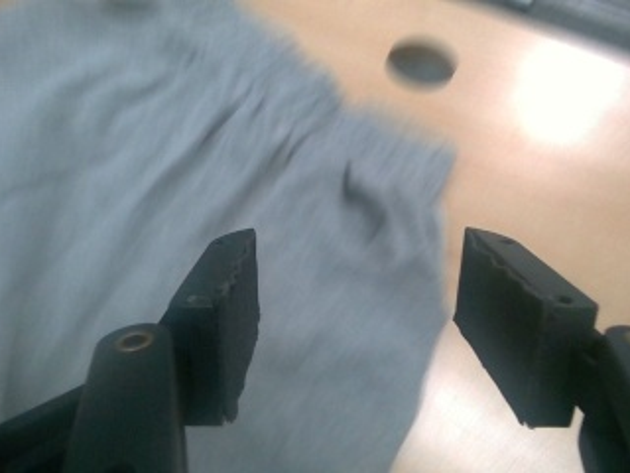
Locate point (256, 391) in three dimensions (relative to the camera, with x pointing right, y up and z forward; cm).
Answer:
(-2.8, -7.5, 20.7)

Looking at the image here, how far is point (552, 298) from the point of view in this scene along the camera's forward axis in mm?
70

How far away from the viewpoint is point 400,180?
0.265 metres

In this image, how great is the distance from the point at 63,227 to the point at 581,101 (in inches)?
13.69

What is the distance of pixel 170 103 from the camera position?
0.291m

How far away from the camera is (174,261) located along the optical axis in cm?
23.7

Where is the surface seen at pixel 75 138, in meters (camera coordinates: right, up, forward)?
(-0.154, 0.063, 0.277)

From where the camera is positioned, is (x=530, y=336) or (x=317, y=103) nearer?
(x=530, y=336)

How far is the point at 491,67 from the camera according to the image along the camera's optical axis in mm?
311

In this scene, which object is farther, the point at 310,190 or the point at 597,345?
the point at 310,190

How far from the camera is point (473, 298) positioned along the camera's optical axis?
93 mm

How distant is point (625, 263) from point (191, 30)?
332mm

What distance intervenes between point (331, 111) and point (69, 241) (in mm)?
180

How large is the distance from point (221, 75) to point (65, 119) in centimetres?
10.7

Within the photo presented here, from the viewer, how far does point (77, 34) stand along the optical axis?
0.323 meters

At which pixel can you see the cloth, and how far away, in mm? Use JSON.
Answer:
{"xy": [83, 168], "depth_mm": 266}

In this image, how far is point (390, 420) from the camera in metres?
0.200

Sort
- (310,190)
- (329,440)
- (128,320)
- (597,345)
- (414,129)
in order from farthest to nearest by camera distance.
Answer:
1. (414,129)
2. (310,190)
3. (128,320)
4. (329,440)
5. (597,345)
